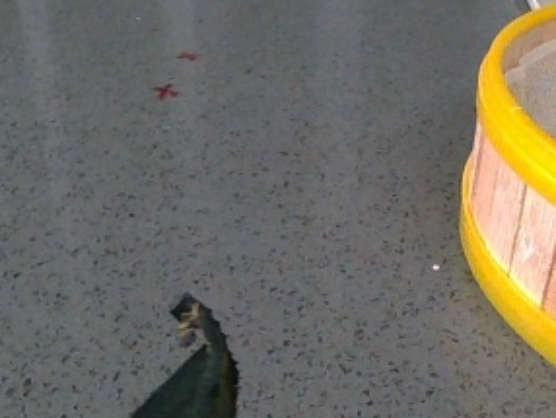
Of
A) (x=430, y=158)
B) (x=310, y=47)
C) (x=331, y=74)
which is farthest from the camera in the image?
(x=310, y=47)

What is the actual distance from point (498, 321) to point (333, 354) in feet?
0.19

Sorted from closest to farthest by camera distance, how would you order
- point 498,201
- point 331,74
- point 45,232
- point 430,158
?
1. point 498,201
2. point 45,232
3. point 430,158
4. point 331,74

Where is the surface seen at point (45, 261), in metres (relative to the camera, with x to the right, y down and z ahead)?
(-0.084, 0.019, 0.294)

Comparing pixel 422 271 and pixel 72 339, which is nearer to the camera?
pixel 72 339

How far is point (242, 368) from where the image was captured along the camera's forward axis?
246 millimetres

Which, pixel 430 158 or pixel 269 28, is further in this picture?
pixel 269 28

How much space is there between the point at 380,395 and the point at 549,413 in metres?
0.05

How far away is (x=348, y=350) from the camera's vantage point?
0.25m

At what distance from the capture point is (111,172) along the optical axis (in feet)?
1.14

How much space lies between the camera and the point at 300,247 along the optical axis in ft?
0.98

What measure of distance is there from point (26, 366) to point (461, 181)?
192 millimetres

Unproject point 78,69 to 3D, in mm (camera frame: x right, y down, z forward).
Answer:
(-109, -77, 440)

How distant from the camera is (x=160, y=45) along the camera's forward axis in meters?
0.47

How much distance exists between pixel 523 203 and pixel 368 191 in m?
0.10

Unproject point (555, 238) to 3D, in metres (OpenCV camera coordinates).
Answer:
(0.083, 0.009, 0.226)

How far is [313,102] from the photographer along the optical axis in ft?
1.33

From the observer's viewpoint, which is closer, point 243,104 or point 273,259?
point 273,259

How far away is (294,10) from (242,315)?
310 millimetres

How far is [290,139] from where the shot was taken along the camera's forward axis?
0.37 metres

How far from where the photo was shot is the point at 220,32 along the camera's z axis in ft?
1.61

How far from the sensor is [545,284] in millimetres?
236

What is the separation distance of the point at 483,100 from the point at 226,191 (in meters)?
0.12
